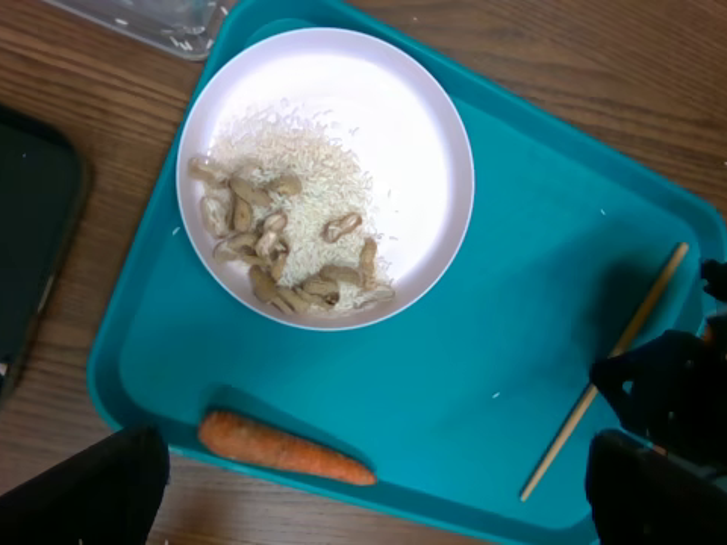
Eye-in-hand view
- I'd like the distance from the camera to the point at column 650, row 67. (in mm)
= 364
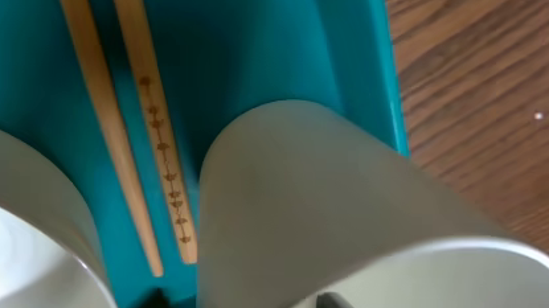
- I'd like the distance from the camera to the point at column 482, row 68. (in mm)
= 158
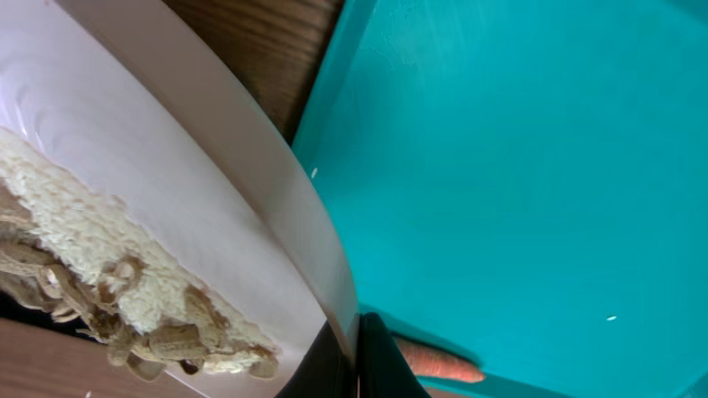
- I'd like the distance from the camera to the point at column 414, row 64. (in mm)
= 189
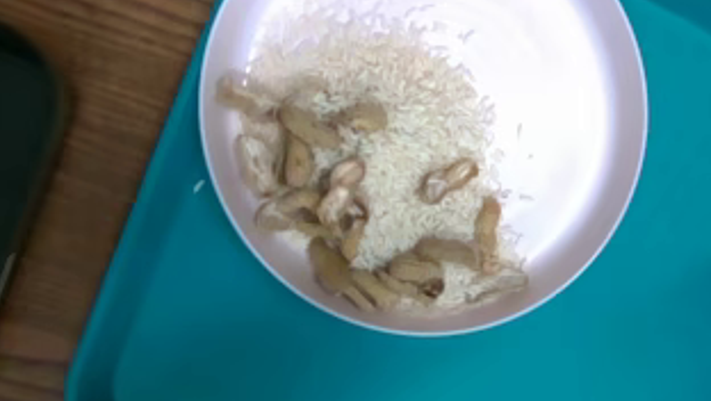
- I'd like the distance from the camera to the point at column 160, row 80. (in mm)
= 329
